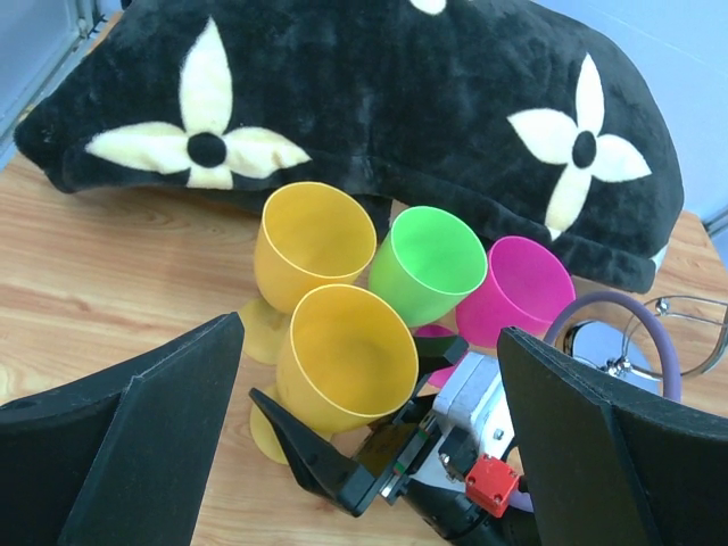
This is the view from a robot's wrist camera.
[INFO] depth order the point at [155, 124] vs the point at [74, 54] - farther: The point at [74, 54].
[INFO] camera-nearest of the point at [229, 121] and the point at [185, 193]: The point at [229, 121].
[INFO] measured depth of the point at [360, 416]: 24.9 centimeters.
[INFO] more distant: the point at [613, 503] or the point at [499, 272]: The point at [499, 272].
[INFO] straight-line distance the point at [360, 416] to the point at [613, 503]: 18.2 centimeters.
